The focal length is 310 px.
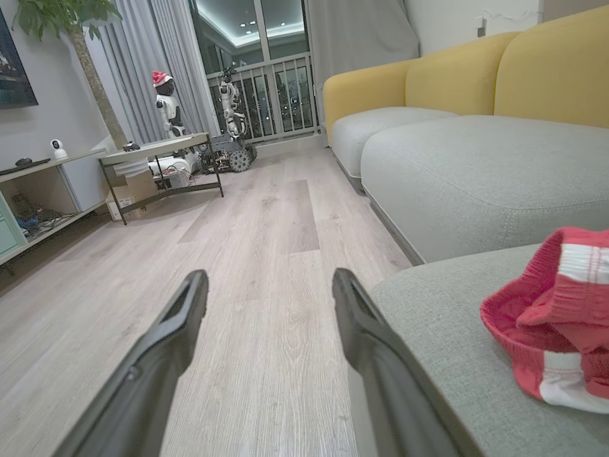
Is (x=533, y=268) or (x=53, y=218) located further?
(x=53, y=218)

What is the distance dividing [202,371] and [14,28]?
2760mm

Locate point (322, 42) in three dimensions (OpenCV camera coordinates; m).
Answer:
(0.188, -1.988, 3.437)

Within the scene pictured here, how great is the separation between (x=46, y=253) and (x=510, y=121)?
249.8 centimetres

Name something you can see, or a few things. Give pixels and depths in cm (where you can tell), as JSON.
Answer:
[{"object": "grey-green seat", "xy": [451, 343], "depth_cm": 29.0}, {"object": "small table", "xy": [160, 155]}, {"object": "yellow-backed sofa", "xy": [497, 83], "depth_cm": 154.8}]

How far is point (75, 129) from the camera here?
2.423 metres

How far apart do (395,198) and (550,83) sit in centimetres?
71.0

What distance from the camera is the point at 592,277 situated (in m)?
0.184

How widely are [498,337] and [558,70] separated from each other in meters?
1.302

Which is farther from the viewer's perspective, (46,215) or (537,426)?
(46,215)

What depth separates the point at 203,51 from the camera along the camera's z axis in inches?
139.10

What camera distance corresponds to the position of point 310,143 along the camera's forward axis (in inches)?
150.72

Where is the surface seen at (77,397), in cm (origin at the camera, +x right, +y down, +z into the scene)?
(-56.8, 42.5, 72.8)

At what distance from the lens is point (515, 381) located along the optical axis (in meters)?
0.240

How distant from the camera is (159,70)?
10.490 feet

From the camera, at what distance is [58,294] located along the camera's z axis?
1.279m

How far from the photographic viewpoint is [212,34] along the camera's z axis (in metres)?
3.543

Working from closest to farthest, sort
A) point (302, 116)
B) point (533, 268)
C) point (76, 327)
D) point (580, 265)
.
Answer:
point (580, 265) < point (533, 268) < point (76, 327) < point (302, 116)
